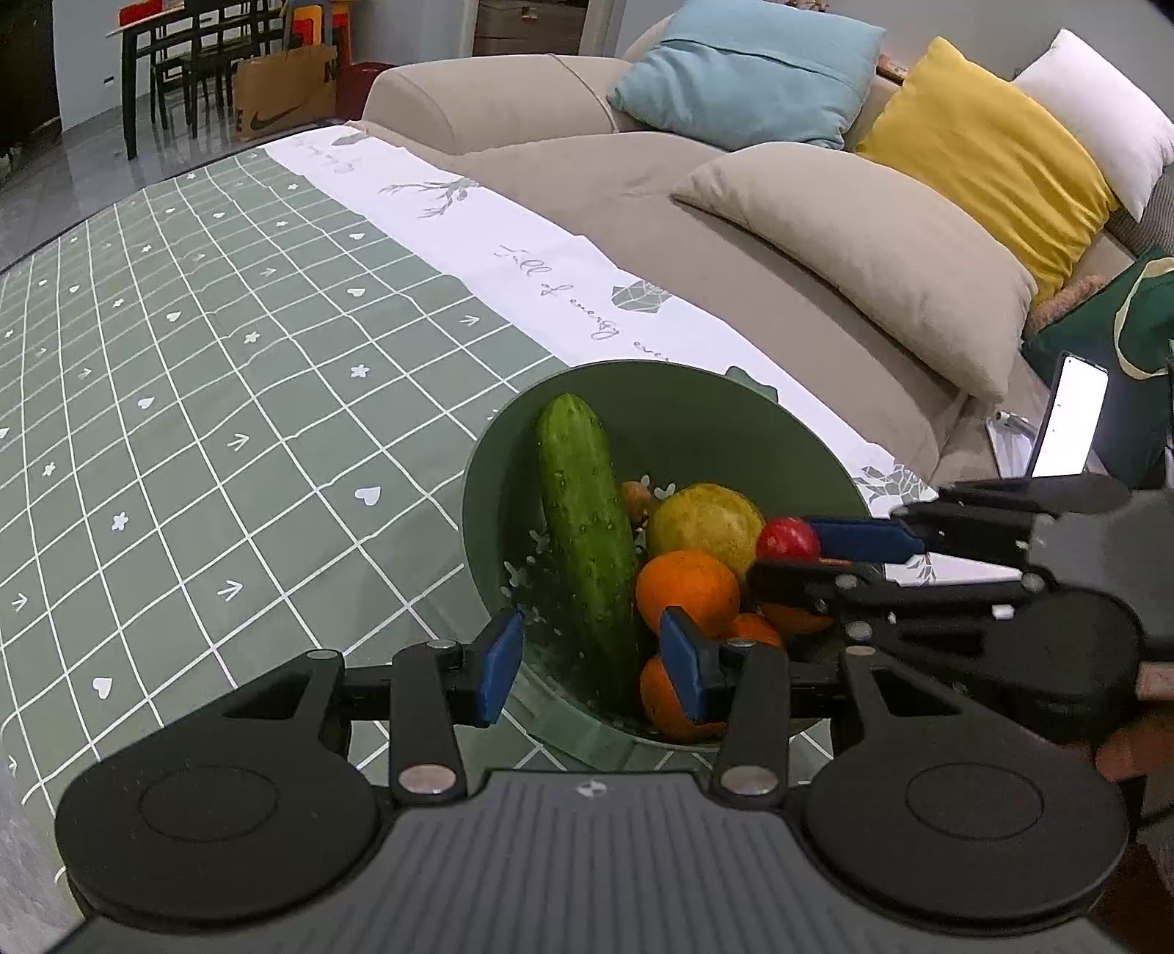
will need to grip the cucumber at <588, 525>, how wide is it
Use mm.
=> 34 millimetres
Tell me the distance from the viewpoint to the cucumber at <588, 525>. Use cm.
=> 23.8 centimetres
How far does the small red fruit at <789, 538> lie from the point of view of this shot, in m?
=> 0.197 metres
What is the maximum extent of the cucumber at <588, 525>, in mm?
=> 146 millimetres
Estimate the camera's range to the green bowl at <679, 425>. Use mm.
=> 301 millimetres
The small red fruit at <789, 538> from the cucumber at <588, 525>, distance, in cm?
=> 8.6 centimetres
